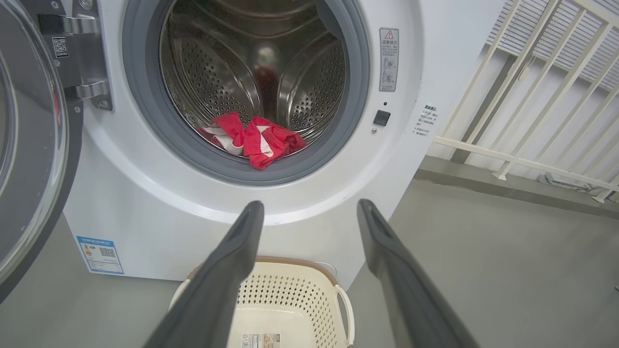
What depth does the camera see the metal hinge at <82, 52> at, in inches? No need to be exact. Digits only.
10

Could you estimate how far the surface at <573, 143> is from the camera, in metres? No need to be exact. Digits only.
1.24

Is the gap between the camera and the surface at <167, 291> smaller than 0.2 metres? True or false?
False.

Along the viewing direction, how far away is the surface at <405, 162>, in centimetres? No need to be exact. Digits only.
37

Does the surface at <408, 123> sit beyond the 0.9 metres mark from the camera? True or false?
False.

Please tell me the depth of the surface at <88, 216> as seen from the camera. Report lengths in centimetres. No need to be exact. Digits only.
37

